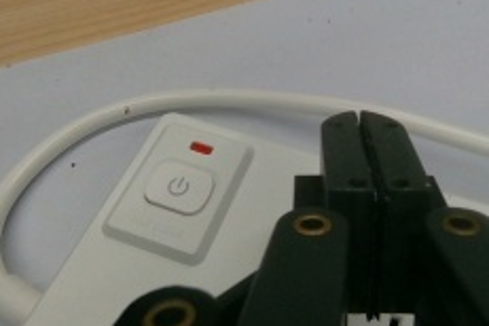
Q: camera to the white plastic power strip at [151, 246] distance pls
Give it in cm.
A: 11.8 centimeters
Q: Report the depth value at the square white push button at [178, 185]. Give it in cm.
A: 12.7 centimeters
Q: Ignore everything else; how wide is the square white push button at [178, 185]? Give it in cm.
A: 1.8 centimeters
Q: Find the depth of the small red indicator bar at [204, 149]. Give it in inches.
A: 5.3 inches
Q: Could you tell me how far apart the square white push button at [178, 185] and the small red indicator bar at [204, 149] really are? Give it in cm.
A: 1.4 centimeters
